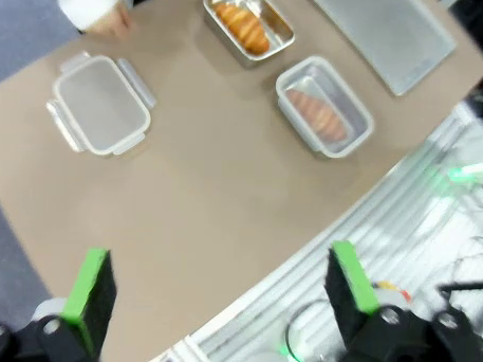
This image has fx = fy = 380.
Is the bread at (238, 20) wider than what fits between fingers that open to 1 inch?
[1] No [2] Yes
-> [2] Yes
To drag the bread across to the container at (313, 76), does it go up or down in the image?
[1] down [2] up
-> [1] down
Which horizontal direction does the container at (313, 76) take toward the bread in this image, right or left?
[1] right [2] left
-> [2] left
